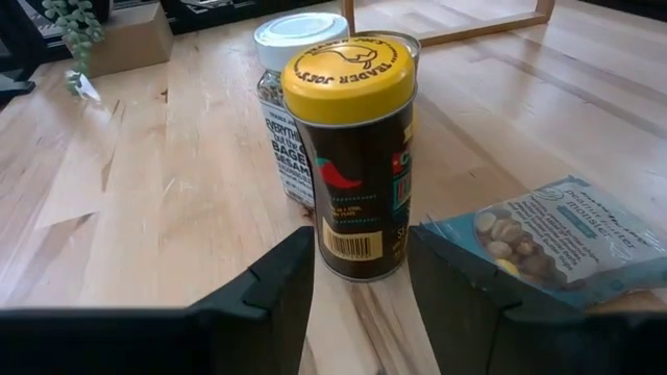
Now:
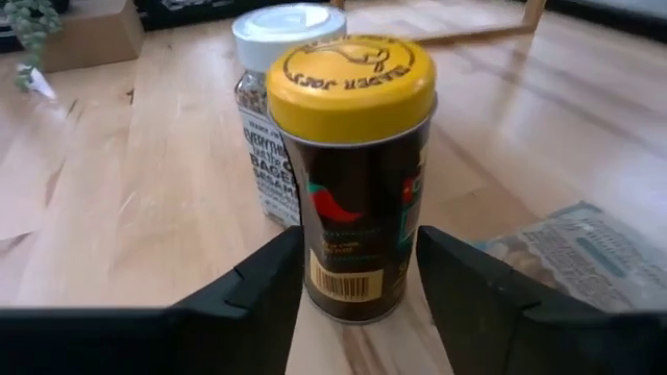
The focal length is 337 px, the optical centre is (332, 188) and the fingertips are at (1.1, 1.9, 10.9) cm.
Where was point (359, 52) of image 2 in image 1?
[353, 53]
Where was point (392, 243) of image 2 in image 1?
[387, 207]
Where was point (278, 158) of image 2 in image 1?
[295, 143]
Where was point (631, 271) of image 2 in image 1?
[602, 233]
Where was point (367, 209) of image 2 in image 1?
[364, 178]
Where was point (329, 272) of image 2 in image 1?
[338, 234]
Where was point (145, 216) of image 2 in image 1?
[184, 198]
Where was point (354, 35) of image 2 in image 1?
[353, 38]
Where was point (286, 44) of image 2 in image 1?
[297, 47]
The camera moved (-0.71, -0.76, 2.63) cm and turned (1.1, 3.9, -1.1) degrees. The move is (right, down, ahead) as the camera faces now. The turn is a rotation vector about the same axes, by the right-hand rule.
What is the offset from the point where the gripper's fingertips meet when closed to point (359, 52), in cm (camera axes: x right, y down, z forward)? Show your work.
In image 1: (353, 53)
Lens distortion: small
Without the rotation = (353, 53) rotated by (-1.1, -3.9, 1.1) degrees = (332, 61)
Disparity in x = 332 - 359 = -27 px
Pixels from centre = 332 - 332 = 0 px
Depth = (focal length * move right - pixels from centre * move ahead) / disparity = (337 * (-0.71) - 0 * 2.63) / (-27) = (-239.27 - 0) / (-27) = -239.27 / (-27) = 8.9 cm
Right of the camera = (x - centre x) * depth / focal length = (359 - 332) * 8.9 / 337 = 0.7 cm
Down from the camera = (y - centre y) * depth / focal length = (52 - 188) * 8.9 / 337 = -3.6 cm
Offset = (right, down, depth) - fingertips = (0.7, -3.6, 8.9) - (1.1, 1.9, 10.9) = (-0.4, -5.5, -2.0) cm
If I closed now, would that point be between the fingertips? no
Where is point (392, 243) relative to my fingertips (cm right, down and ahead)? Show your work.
In image 1: (387, 207)
Lens distortion: small
Without the rotation = (387, 207) rotated by (-1.1, -3.9, 1.1) degrees = (363, 214)
Disparity in x = 363 - 392 = -29 px
Pixels from centre = 363 - 332 = 31 px
Depth = (focal length * move right - pixels from centre * move ahead) / disparity = (337 * (-0.71) - 31 * 2.63) / (-29) = (-239.27 - 81.53) / (-29) = -320.8 / (-29) = 11.1 cm
Right of the camera = (x - centre x) * depth / focal length = (392 - 332) * 11.1 / 337 = 2.0 cm
Down from the camera = (y - centre y) * depth / focal length = (243 - 188) * 11.1 / 337 = 1.8 cm
Offset = (right, down, depth) - fingertips = (2.0, 1.8, 11.1) - (1.1, 1.9, 10.9) = (0.9, -0.1, 0.2) cm
If I closed now, would that point be between the fingertips? yes
